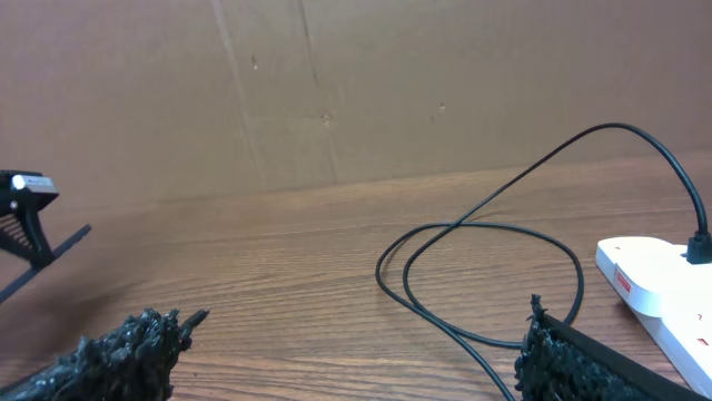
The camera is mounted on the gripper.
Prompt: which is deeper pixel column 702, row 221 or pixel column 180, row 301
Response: Pixel column 180, row 301.

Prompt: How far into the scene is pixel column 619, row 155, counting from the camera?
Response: Roughly 56.1 cm.

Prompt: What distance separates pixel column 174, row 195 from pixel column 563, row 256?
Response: Roughly 68.5 cm.

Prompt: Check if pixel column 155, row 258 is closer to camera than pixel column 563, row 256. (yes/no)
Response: No.

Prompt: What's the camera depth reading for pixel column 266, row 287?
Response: Roughly 42.0 cm.

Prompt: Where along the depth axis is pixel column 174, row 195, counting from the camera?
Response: Roughly 72.9 cm.

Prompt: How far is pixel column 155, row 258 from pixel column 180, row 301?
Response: Roughly 13.8 cm.

